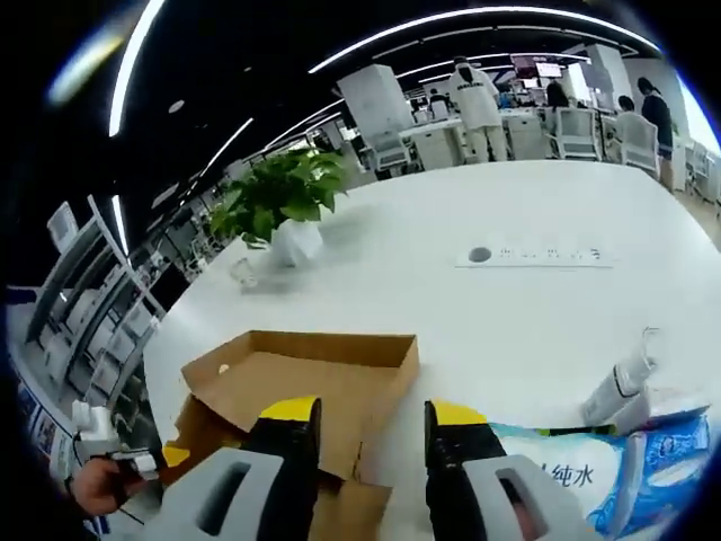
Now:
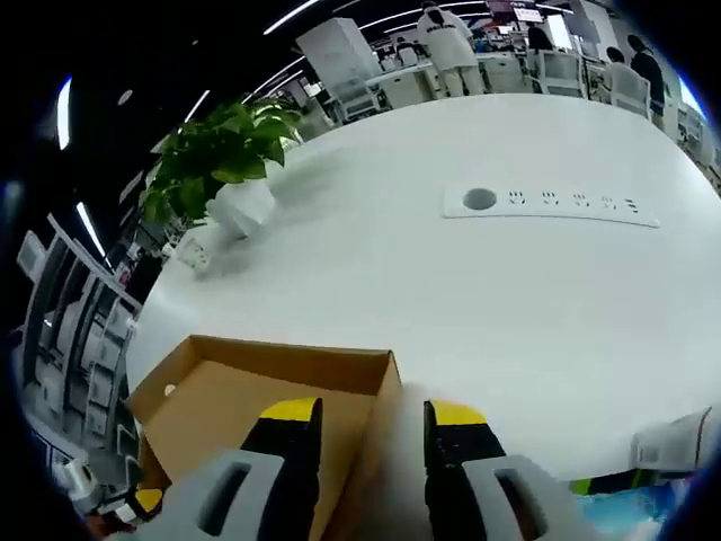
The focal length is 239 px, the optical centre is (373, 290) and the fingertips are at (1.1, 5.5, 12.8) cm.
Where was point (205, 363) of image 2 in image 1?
[255, 353]
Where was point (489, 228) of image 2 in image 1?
[487, 277]
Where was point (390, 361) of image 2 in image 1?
[414, 339]
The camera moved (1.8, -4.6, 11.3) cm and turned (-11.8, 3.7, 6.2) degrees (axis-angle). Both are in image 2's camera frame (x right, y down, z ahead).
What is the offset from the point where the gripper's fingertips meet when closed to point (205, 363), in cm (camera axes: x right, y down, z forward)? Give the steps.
Same point in image 1: (255, 353)
Lens distortion: too large to triangulate
Depth by eye: about 25.1 cm
Right of the camera: about -22.4 cm
Down from the camera: about 9.8 cm
Offset = (right, down, depth) - fingertips = (-22.4, 9.8, 25.1) - (1.1, 5.5, 12.8) = (-23.5, 4.3, 12.3) cm
Between the fingers? no
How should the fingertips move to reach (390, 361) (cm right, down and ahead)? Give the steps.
Same point in image 1: (414, 339)
Lens distortion: small
Corrected for the turn = (414, 339) rotated by (11.8, -3.7, -6.2) degrees = (400, 285)
Disparity in y = 285 - 361 = -76 px
Pixels from centre = 285 - 290 = -5 px
Depth = (focal length * move down - pixels from centre * move ahead) / disparity = (239 * (-4.6) - (-5) * 11.3) / (-76) = (-1099.4 - (-56.5)) / (-76) = -1042.9 / (-76) = 13.7 cm
Right of the camera = (x - centre x) * depth / focal length = (390 - 373) * 13.7 / 239 = 1.0 cm
Down from the camera = (y - centre y) * depth / focal length = (361 - 290) * 13.7 / 239 = 4.1 cm
Offset = (right, down, depth) - fingertips = (1.0, 4.1, 13.7) - (1.1, 5.5, 12.8) = (-0.1, -1.4, 0.9) cm
Between the fingers? maybe
